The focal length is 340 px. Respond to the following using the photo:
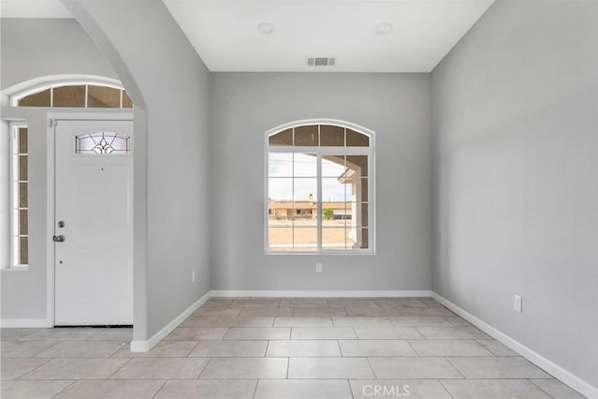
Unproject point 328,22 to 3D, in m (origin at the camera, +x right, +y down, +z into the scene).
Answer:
(0.30, -1.84, 3.50)

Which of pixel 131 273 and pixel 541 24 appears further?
pixel 131 273

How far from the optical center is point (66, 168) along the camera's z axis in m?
3.46

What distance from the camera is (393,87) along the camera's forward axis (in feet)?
15.5

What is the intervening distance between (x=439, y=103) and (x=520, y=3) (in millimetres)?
1683

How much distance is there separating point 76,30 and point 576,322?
5.07 m

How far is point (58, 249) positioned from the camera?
136 inches

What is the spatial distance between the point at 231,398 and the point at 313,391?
1.73ft

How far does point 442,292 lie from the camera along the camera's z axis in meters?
4.32

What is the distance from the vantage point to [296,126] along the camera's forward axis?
4.84 metres

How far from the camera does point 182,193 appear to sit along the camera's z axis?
12.0 ft

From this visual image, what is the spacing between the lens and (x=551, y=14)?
244 cm

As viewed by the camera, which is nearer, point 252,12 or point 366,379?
point 366,379

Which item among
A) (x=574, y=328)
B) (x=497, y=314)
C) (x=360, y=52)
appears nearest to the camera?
(x=574, y=328)

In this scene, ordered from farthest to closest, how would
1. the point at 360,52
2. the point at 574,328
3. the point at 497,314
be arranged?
the point at 360,52, the point at 497,314, the point at 574,328

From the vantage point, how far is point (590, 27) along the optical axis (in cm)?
211

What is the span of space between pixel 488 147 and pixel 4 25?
5166 millimetres

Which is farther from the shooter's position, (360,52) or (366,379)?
(360,52)

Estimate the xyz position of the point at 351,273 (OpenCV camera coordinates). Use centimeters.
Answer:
(73, 103, 469)

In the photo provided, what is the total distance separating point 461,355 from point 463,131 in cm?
235

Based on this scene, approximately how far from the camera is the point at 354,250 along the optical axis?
478 cm

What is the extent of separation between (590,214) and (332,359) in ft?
6.72

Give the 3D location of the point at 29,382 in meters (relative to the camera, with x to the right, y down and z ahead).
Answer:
(-1.88, 1.28, 2.35)
